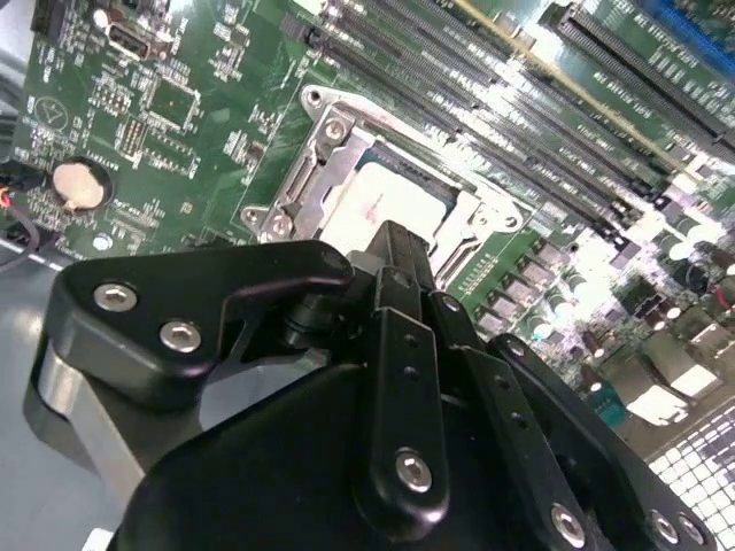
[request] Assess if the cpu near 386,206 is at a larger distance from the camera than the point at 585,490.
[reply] yes
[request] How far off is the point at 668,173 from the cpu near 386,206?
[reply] 4.5 inches
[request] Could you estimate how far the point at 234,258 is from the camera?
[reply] 3.8 inches
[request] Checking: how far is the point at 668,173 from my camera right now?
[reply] 7.1 inches
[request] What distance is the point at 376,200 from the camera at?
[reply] 7.2 inches
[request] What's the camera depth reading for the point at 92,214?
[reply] 7.8 inches
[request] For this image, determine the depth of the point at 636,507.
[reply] 3.2 inches
